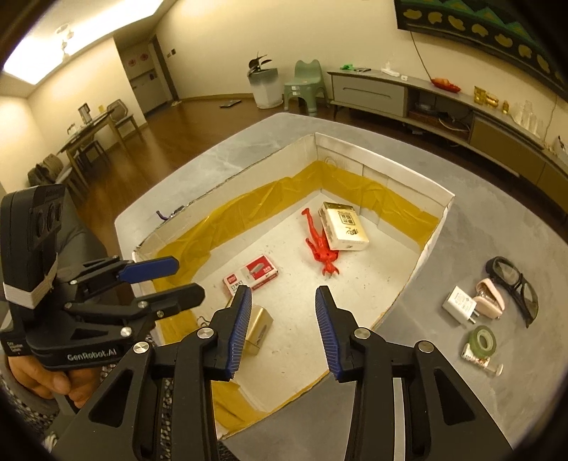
<question>What's nearer the camera in this picture, pixel [179, 306] or the white charger located at [460, 305]?</question>
<answer>The nearer one is pixel [179, 306].</answer>
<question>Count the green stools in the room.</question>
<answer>There is one green stool.</answer>
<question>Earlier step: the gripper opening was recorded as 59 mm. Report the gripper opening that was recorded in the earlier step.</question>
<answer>The recorded gripper opening was 59 mm.</answer>
<question>How far does the white carton located at [343, 227] lie from the point of view of this shot?</question>
<answer>288 mm or so.</answer>
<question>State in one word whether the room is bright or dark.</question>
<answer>Bright</answer>
<question>Could you figure out which of the point located at [259, 326] and the red-and-white staple box located at [254, 273] is farther away?</question>
<answer>Looks like the red-and-white staple box.</answer>
<question>Depth to the white cardboard box located at [391, 170], please.</question>
<answer>236 mm or so.</answer>
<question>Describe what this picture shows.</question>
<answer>A black gripper is held over an open box containing a few small items on a grey table, with more objects on the table and a room with a wooden floor behind it.</answer>
